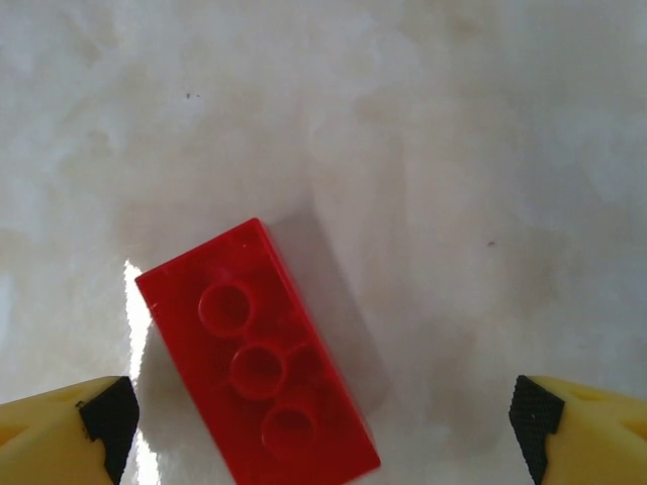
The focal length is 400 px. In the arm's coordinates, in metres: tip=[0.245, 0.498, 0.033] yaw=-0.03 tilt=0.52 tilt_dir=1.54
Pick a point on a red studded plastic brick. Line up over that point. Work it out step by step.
Red studded plastic brick: at (259, 374)
Spot straight below the gripper: (326, 396)
Error right in the picture ≈ -0.015 m
Error up in the picture ≈ 0.007 m
Picture right, in the arm's axes = (cos(yaw), sin(yaw)) = (cos(-0.03), sin(-0.03)) = (1.000, -0.030)
Picture up, in the arm's axes = (-sin(yaw), cos(yaw)) = (0.030, 1.000)
Move = error right × picture right + error up × picture up = -0.015 × (1.000, -0.030) + 0.007 × (0.030, 1.000) = (-0.015, 0.007) m
Goal = tip + move = (0.245, 0.498) + (-0.015, 0.007) = (0.230, 0.505) m
Distance to move = √((-0.015)² + 0.007²) = 0.017 m
Already lined up (within 0.02 m)? 0.017 < 0.02, so yes
